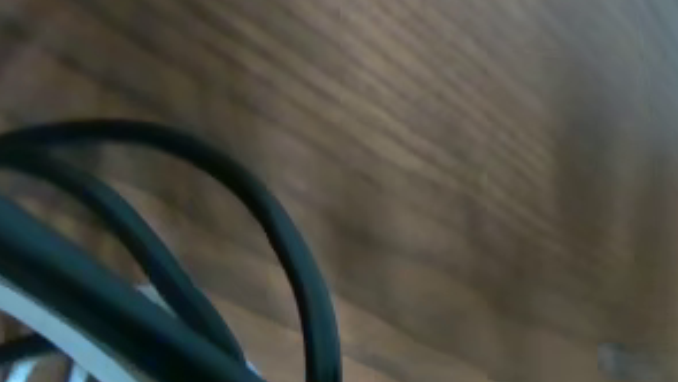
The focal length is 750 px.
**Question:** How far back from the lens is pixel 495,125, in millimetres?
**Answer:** Roughly 267 mm.

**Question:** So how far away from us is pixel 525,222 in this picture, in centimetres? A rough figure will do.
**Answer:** Roughly 29 cm.

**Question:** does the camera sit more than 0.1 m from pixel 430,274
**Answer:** Yep.

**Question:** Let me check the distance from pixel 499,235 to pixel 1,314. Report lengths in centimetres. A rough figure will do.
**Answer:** Roughly 17 cm.

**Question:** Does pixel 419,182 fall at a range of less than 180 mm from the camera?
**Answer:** Nope.

